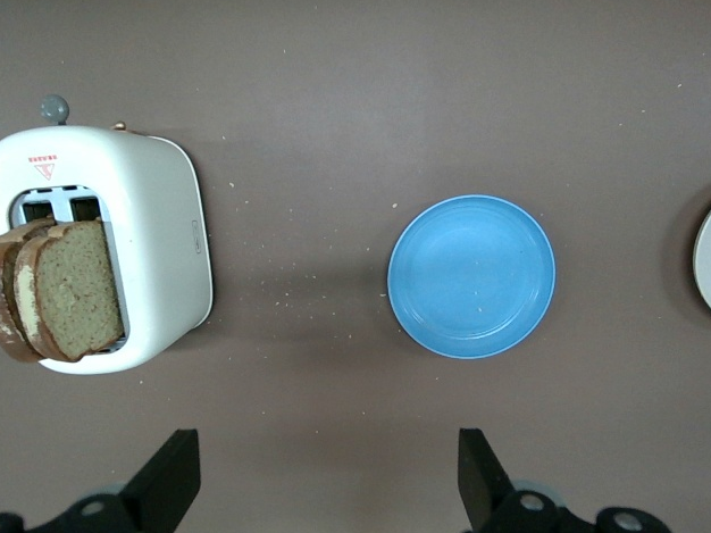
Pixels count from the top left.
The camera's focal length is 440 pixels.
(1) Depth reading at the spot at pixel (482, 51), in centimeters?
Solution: Somewhere near 49.7 centimeters.
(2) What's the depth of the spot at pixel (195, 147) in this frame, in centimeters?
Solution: 52.1 centimeters or so.
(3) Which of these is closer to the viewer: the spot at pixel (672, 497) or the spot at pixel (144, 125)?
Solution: Should be the spot at pixel (144, 125).
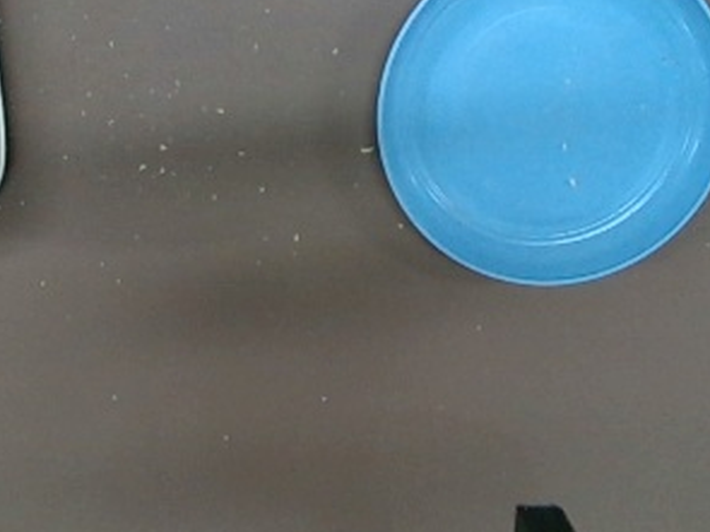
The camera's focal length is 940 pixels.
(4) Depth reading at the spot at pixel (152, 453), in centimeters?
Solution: Somewhere near 61.1 centimeters.
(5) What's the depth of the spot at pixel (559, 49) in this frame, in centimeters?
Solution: 52.5 centimeters or so.
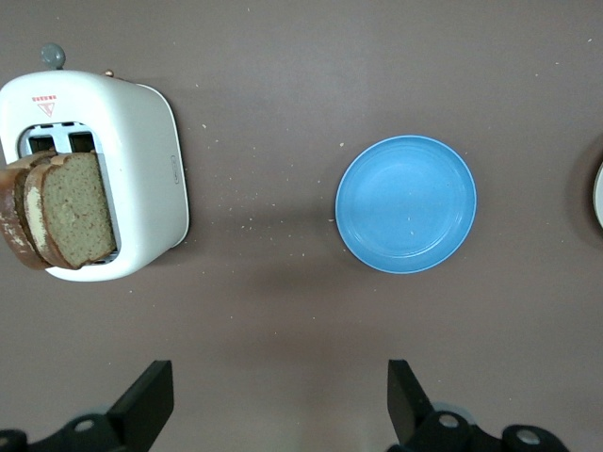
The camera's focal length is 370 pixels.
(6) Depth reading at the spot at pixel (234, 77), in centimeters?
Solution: Somewhere near 49.9 centimeters.
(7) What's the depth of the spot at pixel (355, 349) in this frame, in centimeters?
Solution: 60.1 centimeters or so.
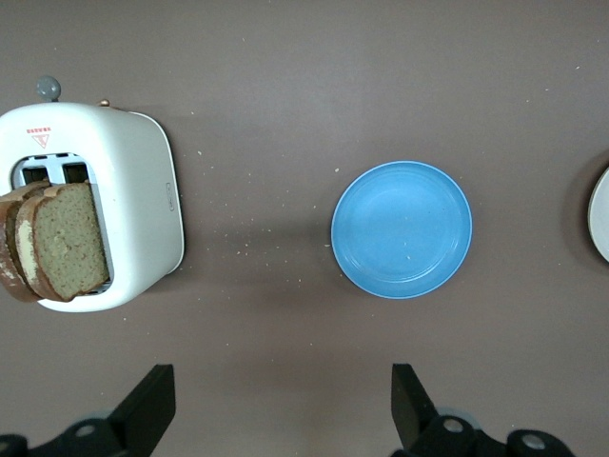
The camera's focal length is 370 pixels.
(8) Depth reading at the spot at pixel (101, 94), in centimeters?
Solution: Somewhere near 50.7 centimeters.
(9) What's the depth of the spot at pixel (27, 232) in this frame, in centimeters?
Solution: 31.2 centimeters or so.
